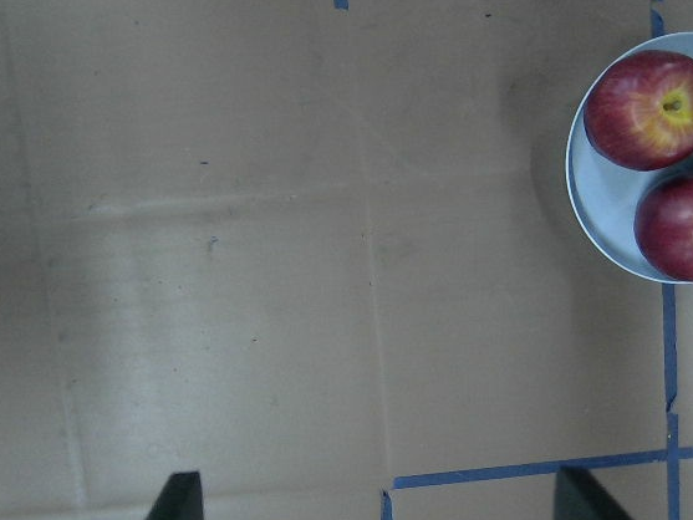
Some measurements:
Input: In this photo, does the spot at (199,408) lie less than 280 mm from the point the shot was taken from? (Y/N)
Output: N.
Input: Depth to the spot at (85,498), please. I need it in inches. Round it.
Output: I'd say 18 in.
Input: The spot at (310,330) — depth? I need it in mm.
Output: Around 450 mm.
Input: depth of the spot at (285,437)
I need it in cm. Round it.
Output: About 46 cm.
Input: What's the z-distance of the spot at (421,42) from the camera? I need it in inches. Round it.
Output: Looks like 17 in.
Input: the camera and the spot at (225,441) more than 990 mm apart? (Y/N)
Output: N.
